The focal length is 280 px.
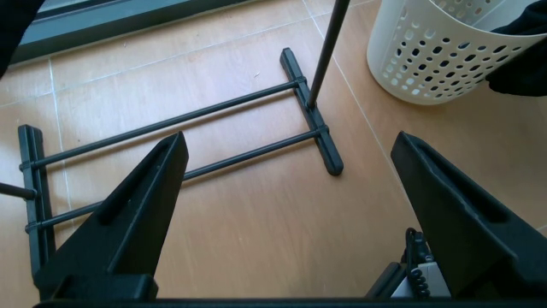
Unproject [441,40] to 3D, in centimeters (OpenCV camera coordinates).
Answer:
(35.2, -23.6, 57.1)

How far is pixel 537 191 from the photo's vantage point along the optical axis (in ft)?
2.375

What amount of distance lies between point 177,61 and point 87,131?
318 mm

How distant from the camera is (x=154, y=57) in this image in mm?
833

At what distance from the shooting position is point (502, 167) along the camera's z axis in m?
0.743

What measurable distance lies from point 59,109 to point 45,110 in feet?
0.128

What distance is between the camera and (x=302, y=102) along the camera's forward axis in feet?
2.550

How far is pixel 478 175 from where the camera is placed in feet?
2.407

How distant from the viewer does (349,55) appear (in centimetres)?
85.3

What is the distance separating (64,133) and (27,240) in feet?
0.924

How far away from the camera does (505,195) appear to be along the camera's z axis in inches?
28.19

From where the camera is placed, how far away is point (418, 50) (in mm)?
642

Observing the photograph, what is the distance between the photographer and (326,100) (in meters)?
0.800

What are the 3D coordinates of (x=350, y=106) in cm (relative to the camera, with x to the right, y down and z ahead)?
(22.6, -13.7, 79.7)

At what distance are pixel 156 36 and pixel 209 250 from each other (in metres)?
0.662

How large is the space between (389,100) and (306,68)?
0.849 feet

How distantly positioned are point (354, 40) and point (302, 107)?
0.992ft

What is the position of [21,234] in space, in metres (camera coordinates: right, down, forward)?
(-0.612, 0.197, 0.670)
